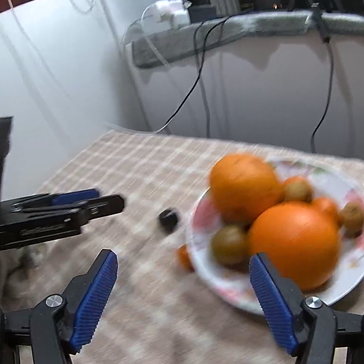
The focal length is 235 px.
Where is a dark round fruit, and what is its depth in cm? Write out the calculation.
Location: (167, 220)
Opposite edges: (159, 228), (179, 213)
Size in pixels = √((179 − 159)² + (228 − 213)²) = 25 px
Actual size ≈ 2.8 cm
Distance from the camera = focal length × actual size ÷ size in pixels = 235 × 2.8 ÷ 25 = 26.3 cm
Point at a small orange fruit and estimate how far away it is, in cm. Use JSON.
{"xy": [183, 256], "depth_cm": 21.6}
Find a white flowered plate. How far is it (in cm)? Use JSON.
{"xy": [237, 298], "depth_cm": 15.7}
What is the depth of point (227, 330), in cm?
16.4
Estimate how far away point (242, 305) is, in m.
0.15
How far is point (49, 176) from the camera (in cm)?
46.4
